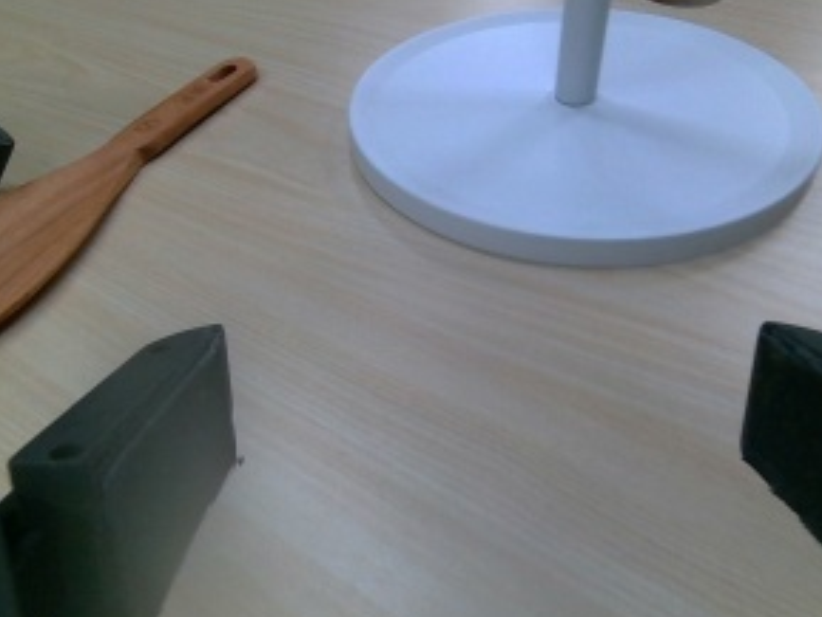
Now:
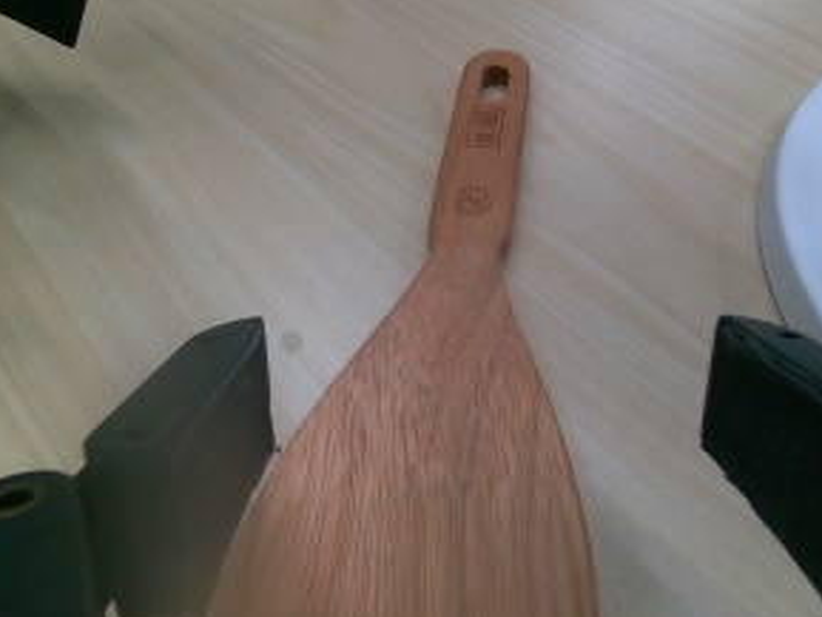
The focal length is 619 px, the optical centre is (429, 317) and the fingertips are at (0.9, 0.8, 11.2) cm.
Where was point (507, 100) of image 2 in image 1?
[220, 84]
